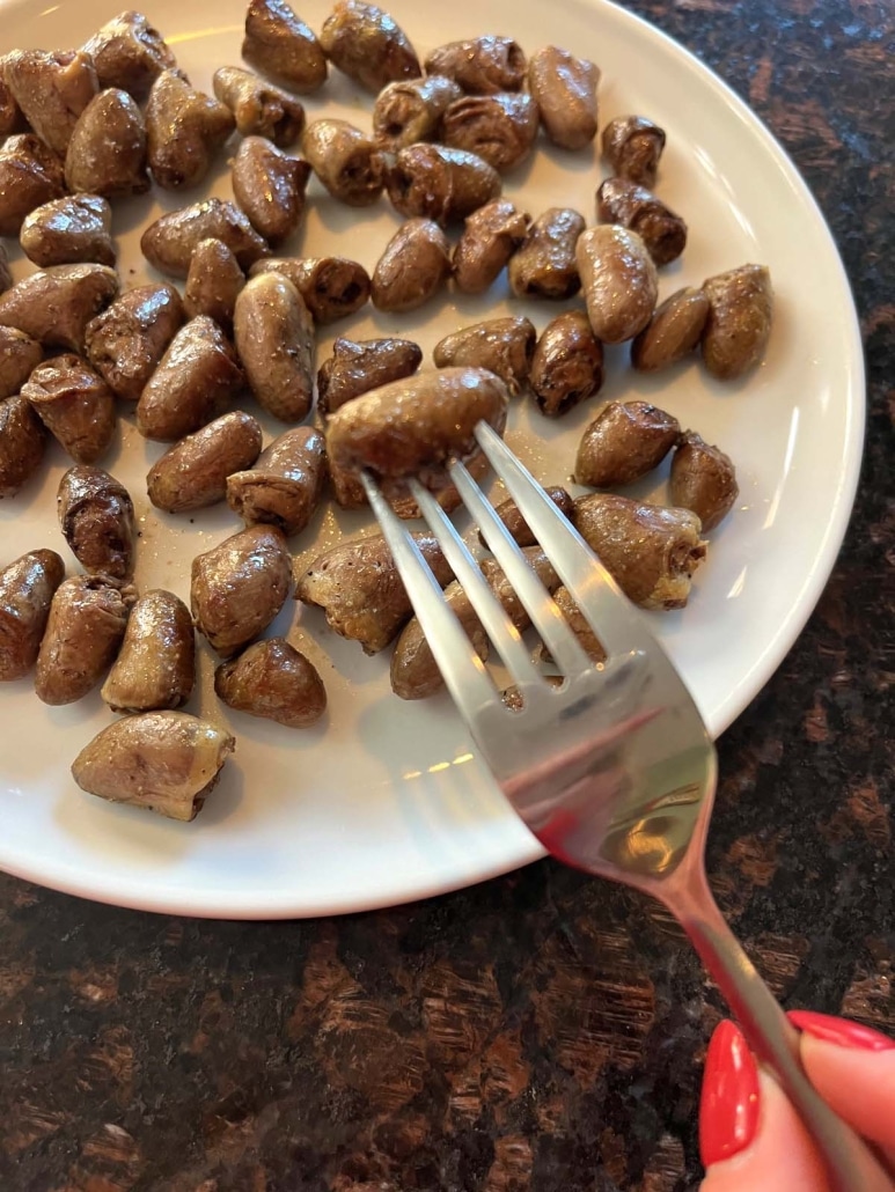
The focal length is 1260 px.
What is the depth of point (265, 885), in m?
0.19
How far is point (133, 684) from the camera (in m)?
0.20
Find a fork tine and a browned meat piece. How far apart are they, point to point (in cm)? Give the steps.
Fork tine: pixel (432, 610), depth ≈ 16.9 cm
Browned meat piece: pixel (416, 427), depth ≈ 17.3 cm
Gap in the image plane ≈ 2.5 cm
Depth gap = 17.3 - 16.9 = 0.4 cm
Distance = √(gap in the image plane² + depth gap²) = √(2.5² + 0.4²) = 2.5 cm
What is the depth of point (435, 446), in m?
0.17
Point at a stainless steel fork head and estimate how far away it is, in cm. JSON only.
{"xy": [582, 728], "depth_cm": 16.4}
